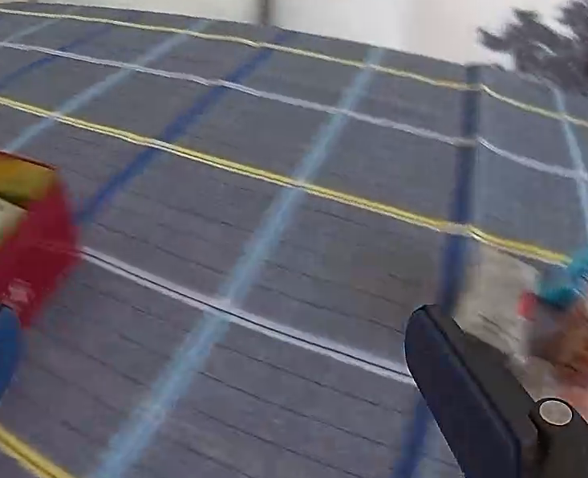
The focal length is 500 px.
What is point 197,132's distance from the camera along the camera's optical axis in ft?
1.18

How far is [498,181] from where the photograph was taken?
33.8cm

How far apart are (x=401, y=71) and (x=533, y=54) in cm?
27.1

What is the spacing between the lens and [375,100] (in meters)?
0.42

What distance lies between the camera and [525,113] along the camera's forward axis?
0.43 m

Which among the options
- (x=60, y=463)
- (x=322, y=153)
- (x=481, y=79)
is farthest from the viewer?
(x=481, y=79)

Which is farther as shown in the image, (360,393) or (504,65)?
(504,65)

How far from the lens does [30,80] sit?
41.4 cm

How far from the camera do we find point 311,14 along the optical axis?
0.68 meters

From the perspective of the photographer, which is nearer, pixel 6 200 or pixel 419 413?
pixel 419 413

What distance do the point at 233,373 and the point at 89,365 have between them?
6.6 centimetres

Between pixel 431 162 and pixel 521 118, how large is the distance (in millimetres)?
141

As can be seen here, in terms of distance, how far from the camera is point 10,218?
0.24 metres

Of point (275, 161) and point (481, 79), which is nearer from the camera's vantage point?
point (275, 161)

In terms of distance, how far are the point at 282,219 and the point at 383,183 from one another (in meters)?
0.08

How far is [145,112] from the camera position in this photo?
37.6 centimetres

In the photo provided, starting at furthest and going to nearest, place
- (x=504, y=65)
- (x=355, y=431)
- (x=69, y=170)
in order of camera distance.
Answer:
1. (x=504, y=65)
2. (x=69, y=170)
3. (x=355, y=431)

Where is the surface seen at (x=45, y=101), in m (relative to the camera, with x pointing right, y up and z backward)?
(-0.218, 0.118, -0.383)

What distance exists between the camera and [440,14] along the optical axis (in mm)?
613

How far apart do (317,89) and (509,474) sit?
1.302ft

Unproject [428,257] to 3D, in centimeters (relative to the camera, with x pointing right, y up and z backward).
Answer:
(7.8, -1.2, -27.9)

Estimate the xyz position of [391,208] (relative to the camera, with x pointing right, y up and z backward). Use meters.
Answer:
(0.062, 0.018, -0.309)

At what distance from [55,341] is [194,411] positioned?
7.6 cm
